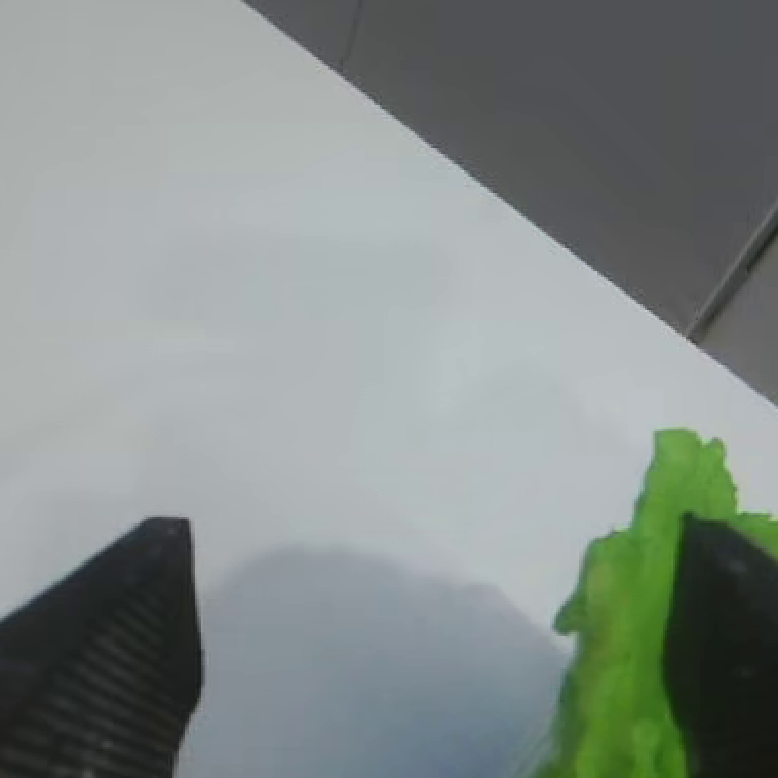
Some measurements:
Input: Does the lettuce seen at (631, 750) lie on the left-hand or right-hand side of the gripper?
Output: right
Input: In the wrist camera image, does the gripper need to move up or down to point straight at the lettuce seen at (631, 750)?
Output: Go down to aim at the lettuce seen at (631, 750).
